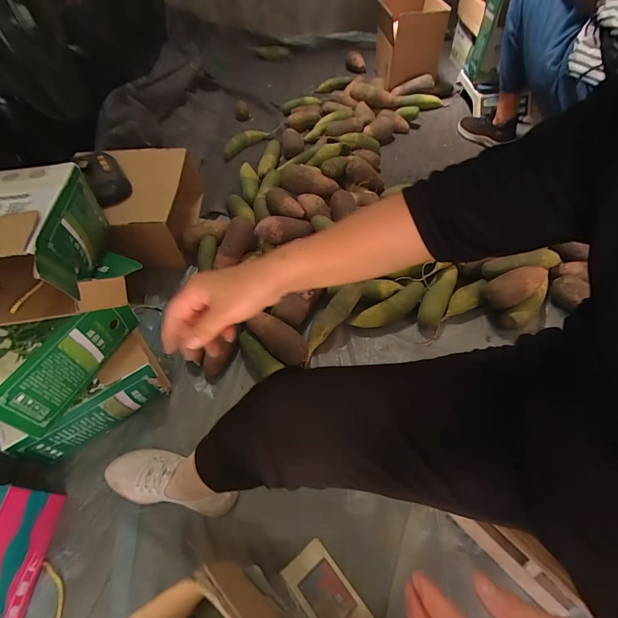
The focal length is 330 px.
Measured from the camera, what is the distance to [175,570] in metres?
0.549

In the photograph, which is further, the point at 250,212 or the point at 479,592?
the point at 250,212

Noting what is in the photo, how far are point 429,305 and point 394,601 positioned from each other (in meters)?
0.578

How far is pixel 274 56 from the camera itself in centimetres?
199.6

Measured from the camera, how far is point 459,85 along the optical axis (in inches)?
58.40

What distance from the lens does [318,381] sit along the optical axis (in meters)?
0.375

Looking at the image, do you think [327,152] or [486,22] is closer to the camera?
[327,152]

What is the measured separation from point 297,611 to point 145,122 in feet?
5.213

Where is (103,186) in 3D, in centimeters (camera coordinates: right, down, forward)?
(-55.9, -33.3, 90.9)

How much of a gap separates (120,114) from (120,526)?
132.5cm

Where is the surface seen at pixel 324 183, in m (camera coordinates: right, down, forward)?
(0.046, -0.370, 0.985)

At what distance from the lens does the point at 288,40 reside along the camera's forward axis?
6.222 ft

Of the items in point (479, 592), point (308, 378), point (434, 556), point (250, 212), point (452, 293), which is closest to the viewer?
point (479, 592)

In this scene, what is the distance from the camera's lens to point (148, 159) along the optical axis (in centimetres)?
104.2

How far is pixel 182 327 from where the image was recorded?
34.8 centimetres

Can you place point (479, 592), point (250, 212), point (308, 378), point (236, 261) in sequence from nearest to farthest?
point (479, 592) < point (308, 378) < point (236, 261) < point (250, 212)

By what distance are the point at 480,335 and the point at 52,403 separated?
895mm

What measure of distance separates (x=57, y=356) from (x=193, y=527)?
379 mm

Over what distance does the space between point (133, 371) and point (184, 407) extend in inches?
5.64

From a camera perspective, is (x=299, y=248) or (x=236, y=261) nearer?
(x=299, y=248)

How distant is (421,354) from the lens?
2.519 ft

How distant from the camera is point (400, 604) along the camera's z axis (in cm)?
53.0

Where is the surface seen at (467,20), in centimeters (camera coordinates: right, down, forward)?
(73.9, -134.3, 155.2)
